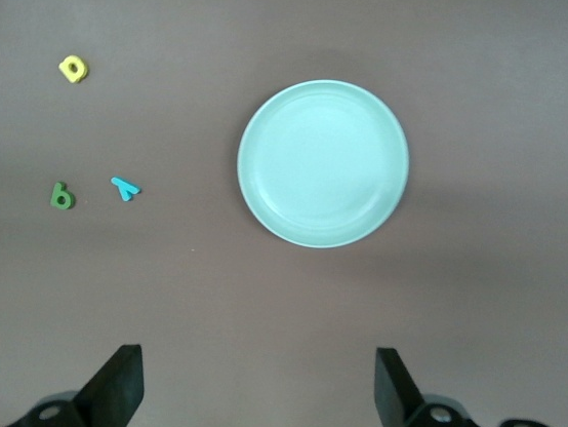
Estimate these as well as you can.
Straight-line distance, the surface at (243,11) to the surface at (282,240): 27.5 cm.
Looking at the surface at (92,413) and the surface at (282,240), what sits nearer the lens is the surface at (92,413).
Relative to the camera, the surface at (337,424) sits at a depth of 58.9 cm.
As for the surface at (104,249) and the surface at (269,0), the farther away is the surface at (104,249).
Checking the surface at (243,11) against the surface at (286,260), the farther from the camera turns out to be the surface at (286,260).
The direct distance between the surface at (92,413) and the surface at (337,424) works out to 55.7 cm.
